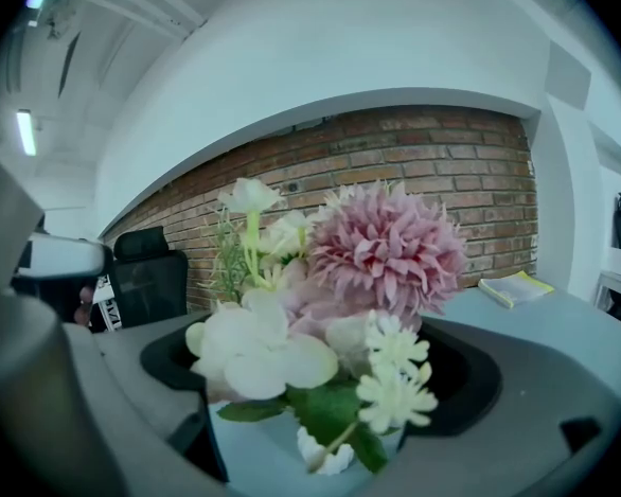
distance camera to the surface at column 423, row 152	16.9 inches
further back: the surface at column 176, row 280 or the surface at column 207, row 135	the surface at column 176, row 280
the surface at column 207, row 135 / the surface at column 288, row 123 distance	13.8 inches
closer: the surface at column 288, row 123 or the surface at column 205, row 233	the surface at column 288, row 123
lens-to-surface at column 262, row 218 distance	25.3 inches
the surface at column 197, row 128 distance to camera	20.0 inches
